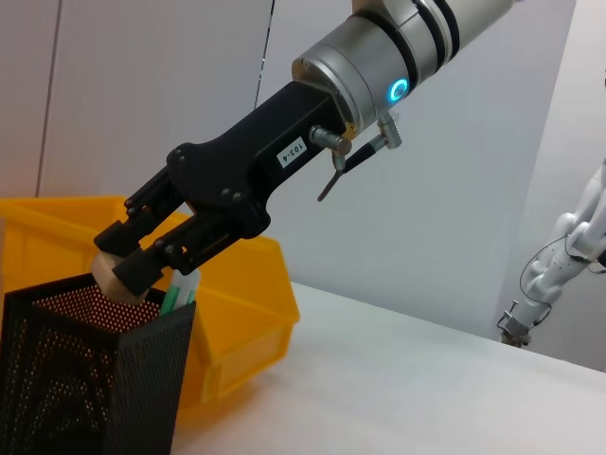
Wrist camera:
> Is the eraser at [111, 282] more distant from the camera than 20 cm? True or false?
True.
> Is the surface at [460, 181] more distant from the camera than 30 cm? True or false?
True.
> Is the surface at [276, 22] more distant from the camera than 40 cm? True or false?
True.
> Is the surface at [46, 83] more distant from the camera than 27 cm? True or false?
True.
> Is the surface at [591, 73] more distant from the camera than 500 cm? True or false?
False.
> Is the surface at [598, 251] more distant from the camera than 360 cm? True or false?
False.
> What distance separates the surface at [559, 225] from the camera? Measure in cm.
208
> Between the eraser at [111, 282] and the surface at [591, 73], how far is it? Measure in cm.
240
